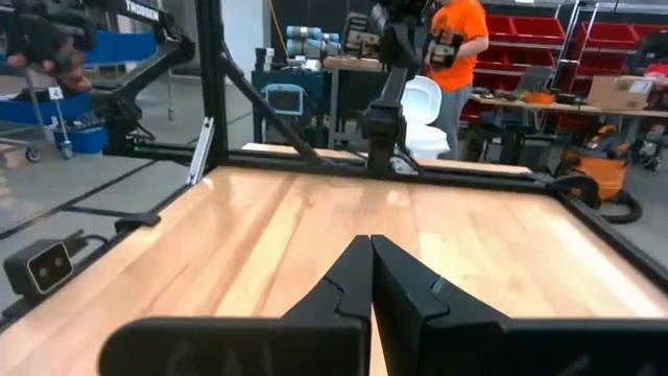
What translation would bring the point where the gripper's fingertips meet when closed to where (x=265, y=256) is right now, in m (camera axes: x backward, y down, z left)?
(-0.347, 0.071, 0.104)

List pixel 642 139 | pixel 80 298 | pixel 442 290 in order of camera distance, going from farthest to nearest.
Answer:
1. pixel 642 139
2. pixel 80 298
3. pixel 442 290

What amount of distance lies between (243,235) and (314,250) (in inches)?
4.34

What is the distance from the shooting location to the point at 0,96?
3.040 meters

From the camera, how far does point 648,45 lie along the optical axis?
3.407m

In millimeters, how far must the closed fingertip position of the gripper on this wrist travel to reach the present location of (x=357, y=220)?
454

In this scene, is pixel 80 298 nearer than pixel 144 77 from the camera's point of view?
Yes

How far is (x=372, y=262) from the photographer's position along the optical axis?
0.084 metres

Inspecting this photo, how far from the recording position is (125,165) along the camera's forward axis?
2.982 meters

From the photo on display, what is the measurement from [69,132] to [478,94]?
3.689 metres

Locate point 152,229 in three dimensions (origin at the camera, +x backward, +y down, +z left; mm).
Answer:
(-502, 58, 272)

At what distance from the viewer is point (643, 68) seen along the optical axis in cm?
345.2

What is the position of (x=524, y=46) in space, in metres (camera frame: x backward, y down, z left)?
(-3.526, -1.507, -1.986)

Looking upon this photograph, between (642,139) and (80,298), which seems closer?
(80,298)

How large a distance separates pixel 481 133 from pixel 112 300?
116.68 inches

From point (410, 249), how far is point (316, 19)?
3.883 m

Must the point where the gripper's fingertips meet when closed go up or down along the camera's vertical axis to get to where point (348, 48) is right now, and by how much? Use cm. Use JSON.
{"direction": "up", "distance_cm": 22.9}

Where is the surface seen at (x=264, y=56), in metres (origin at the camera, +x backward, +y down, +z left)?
(-2.607, -1.027, 0.546)

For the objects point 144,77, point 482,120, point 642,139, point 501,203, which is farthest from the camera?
point 642,139

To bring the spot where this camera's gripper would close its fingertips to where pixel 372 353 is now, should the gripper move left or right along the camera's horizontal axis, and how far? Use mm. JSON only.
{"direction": "right", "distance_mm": 24}

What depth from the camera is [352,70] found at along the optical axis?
258.6cm

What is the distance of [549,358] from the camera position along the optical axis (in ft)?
0.119

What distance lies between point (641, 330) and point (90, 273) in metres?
0.499

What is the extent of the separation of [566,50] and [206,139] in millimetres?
4301

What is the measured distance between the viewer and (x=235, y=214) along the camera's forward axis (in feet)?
1.825

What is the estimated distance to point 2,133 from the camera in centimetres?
290.5
